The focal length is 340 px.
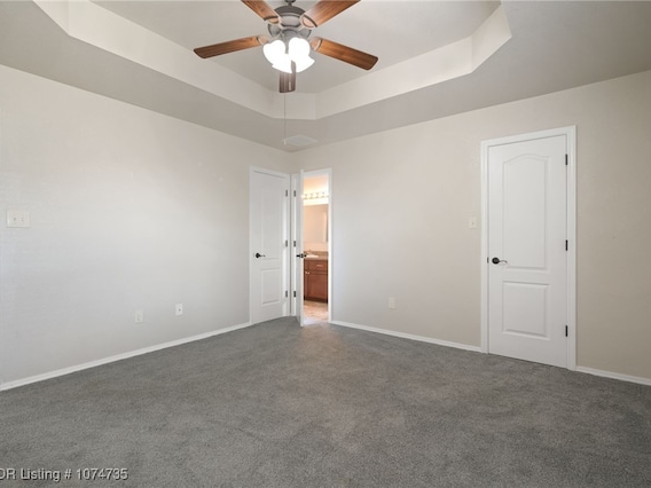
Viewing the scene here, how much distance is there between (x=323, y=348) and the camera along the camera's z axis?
11.8 ft

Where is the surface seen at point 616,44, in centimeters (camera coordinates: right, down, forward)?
(197, -136, 239)

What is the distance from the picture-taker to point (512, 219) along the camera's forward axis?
11.0 ft

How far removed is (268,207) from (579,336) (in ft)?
12.3

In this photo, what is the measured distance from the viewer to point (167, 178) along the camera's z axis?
3644 mm

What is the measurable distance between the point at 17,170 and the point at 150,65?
4.35 feet

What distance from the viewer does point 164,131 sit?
360 cm

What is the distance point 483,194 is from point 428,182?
61 cm

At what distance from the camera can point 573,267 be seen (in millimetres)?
3055

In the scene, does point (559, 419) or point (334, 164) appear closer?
point (559, 419)

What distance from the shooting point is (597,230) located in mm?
2965

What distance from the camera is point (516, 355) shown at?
335 cm

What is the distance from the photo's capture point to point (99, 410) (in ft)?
7.39

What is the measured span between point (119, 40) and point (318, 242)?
16.6 feet

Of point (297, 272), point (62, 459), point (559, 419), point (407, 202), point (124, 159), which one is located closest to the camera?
point (62, 459)

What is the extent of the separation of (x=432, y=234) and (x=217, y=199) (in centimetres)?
257

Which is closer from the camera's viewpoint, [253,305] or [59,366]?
[59,366]

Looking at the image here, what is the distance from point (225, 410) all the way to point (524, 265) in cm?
290

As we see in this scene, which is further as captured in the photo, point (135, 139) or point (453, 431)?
point (135, 139)

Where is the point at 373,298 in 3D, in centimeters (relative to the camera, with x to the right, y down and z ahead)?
(59, 68, 433)

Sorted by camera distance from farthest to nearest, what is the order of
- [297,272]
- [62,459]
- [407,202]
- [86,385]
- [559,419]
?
1. [297,272]
2. [407,202]
3. [86,385]
4. [559,419]
5. [62,459]

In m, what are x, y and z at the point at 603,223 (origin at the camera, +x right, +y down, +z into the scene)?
(2.32, -0.17, 2.94)

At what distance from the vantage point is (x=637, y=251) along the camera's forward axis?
2810 millimetres
